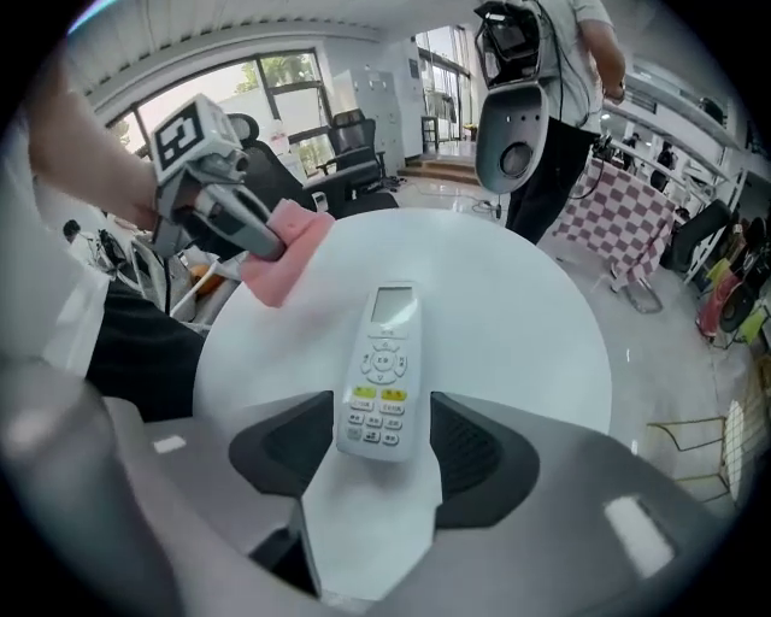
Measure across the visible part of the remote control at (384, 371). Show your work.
Actual size ≈ 4.9 cm
Endpoints: (349, 367), (420, 375)
Apparent size = √((420 − 349)² + (375 − 367)²) = 71 px
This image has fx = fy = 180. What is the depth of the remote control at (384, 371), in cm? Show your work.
Depth = focal length × actual size / apparent size = 180 × 4.9 / 71 = 12.4 cm
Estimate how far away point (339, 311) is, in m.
0.195
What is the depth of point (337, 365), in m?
0.152
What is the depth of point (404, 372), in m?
0.117
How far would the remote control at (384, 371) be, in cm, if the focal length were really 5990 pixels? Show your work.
Depth = focal length × actual size / apparent size = 5990 × 4.9 / 71 = 413.4 cm
